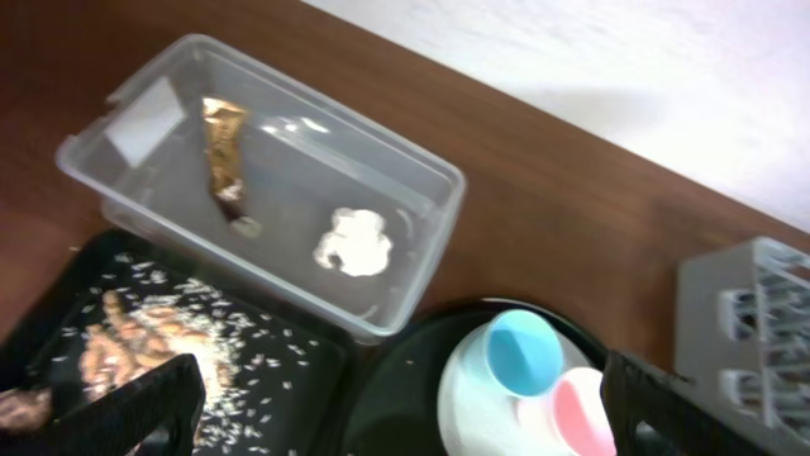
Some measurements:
If you had to move the pink cup at (563, 418) by hand to line it up with the gripper, which sideways direction in the image would you move it? Left
With respect to the pink cup at (563, 418), is the black tray at (296, 431) on the right or the left as seen in the photo? Left
Determine whether a 80 millimeters forward translation of the gripper leaves the fingertips short of the point level with the black tray at (296, 431). Answer yes or no. Yes
